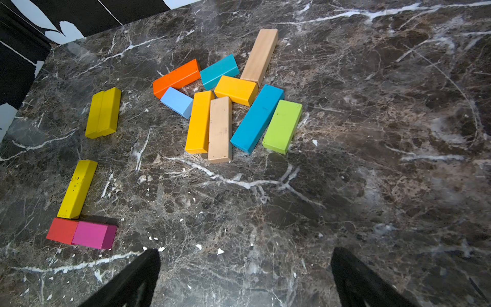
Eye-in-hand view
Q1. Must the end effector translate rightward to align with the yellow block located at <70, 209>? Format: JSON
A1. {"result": false}

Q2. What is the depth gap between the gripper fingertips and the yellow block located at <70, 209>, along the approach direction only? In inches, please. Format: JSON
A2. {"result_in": 5.7}

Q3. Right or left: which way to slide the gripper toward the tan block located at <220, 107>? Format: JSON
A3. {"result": "left"}

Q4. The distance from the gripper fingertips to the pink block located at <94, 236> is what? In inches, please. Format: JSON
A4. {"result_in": 10.2}

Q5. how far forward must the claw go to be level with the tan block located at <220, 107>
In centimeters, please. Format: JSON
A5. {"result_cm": 19.0}

